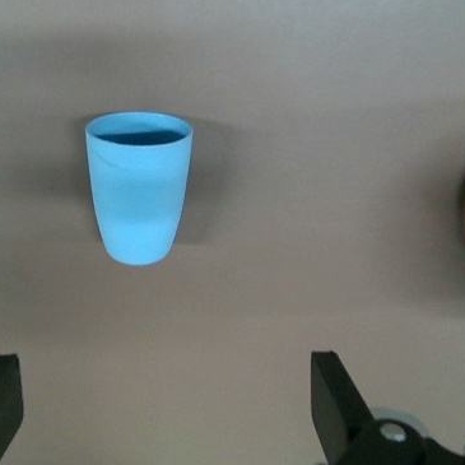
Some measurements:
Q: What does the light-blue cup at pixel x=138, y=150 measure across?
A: Approximately 7.0cm.
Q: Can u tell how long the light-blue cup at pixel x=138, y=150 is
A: I'd say 12.1cm.
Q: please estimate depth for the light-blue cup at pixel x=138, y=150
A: I'd say 34.4cm.
